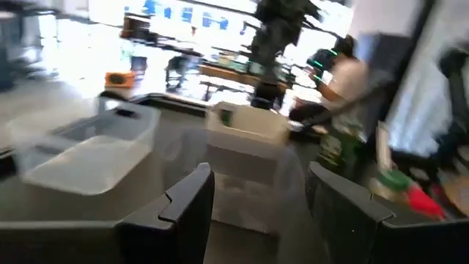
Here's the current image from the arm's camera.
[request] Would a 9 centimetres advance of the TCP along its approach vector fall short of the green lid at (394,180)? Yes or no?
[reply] yes
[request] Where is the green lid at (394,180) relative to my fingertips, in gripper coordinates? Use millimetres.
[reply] right: 226, down: 129 and forward: 212
